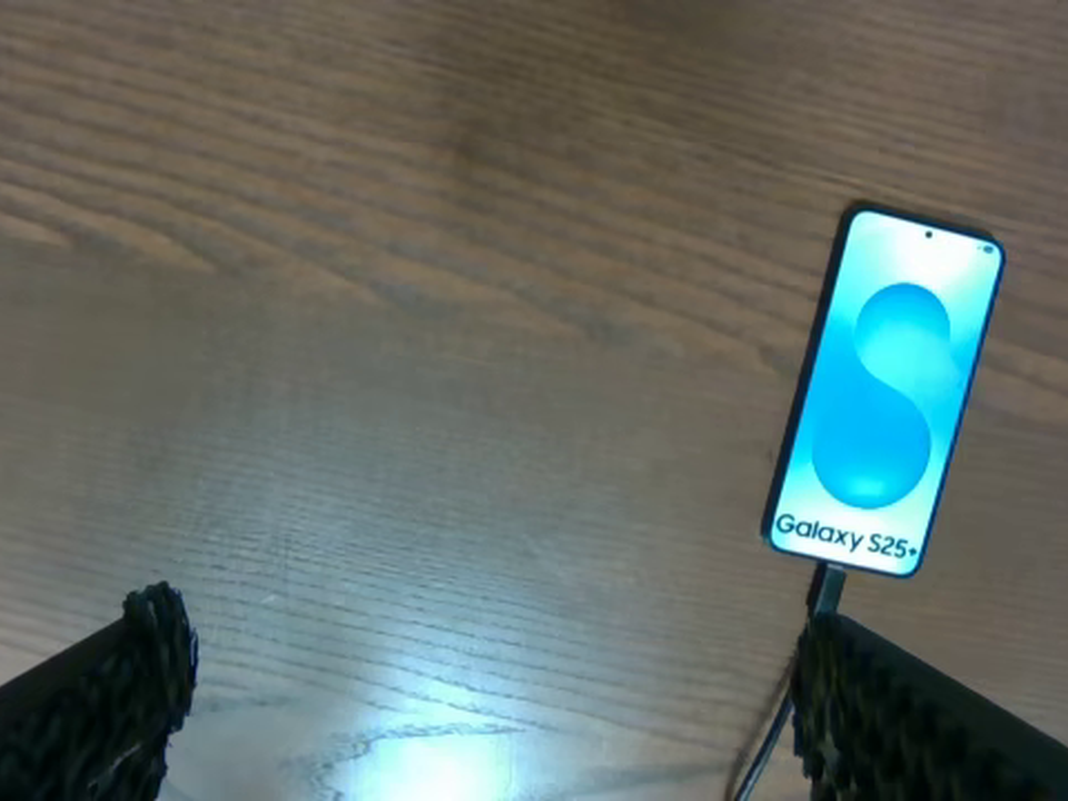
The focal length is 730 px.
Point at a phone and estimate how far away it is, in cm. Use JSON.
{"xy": [915, 265], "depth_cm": 31.6}
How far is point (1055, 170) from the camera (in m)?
0.33
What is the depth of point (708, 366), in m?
0.32
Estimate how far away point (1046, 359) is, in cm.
33.4
